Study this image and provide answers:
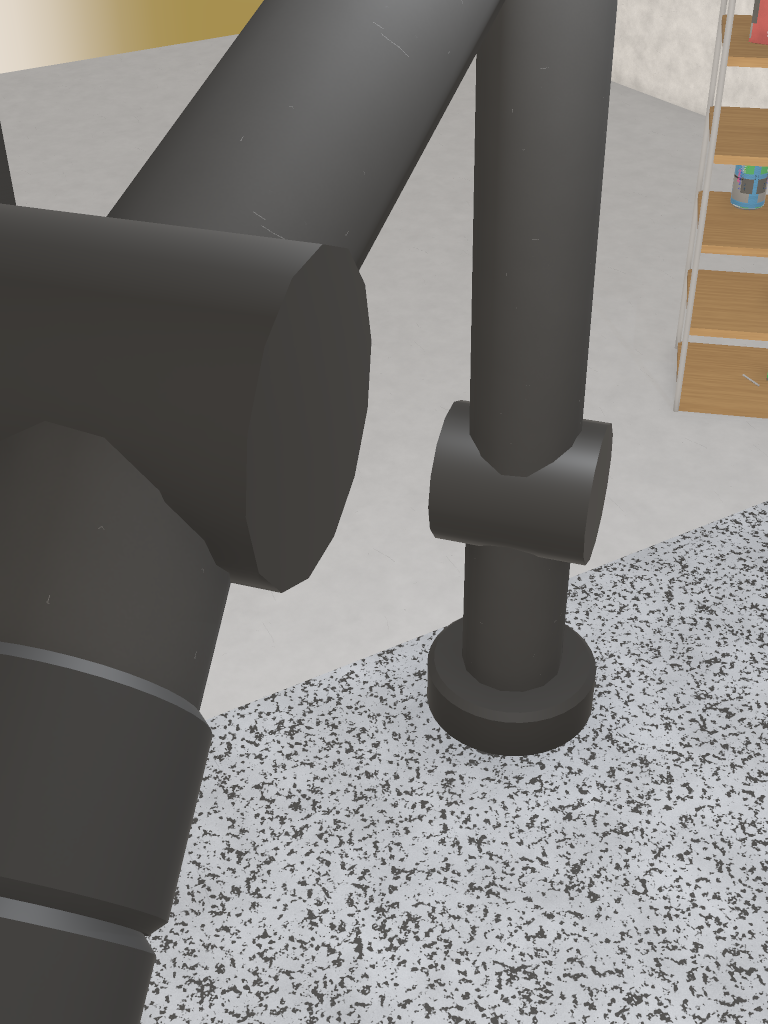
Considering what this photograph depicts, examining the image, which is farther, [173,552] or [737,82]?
[737,82]

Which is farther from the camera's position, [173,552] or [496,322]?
[496,322]

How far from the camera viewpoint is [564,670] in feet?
2.496

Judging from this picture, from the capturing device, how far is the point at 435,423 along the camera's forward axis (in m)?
2.608

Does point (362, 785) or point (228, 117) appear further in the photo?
point (362, 785)

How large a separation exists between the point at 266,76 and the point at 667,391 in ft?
8.099

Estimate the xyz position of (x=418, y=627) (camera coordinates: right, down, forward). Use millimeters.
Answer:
(56, 188, 2100)

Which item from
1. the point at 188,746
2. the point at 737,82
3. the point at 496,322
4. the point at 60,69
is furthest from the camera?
the point at 60,69

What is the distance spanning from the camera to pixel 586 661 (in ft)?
2.516

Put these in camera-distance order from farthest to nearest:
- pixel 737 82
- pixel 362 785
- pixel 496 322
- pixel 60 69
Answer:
1. pixel 60 69
2. pixel 737 82
3. pixel 362 785
4. pixel 496 322

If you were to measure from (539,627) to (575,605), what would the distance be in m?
0.147

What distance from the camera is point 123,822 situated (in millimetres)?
235

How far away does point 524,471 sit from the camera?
0.656 metres

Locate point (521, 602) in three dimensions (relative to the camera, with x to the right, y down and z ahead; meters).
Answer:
(0.075, 0.050, 0.708)

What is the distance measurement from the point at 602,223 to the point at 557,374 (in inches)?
114.62

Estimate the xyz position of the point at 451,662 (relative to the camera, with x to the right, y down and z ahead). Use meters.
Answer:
(0.040, 0.090, 0.768)

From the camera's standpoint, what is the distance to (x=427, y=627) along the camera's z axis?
2.100 meters

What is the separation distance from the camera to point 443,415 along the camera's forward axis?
2633mm

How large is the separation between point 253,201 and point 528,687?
0.499 m

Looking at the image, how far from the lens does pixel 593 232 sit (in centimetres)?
59.2

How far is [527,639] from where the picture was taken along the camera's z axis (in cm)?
72.3

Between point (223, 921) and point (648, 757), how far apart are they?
0.261 metres

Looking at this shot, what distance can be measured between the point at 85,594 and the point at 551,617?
50.2cm
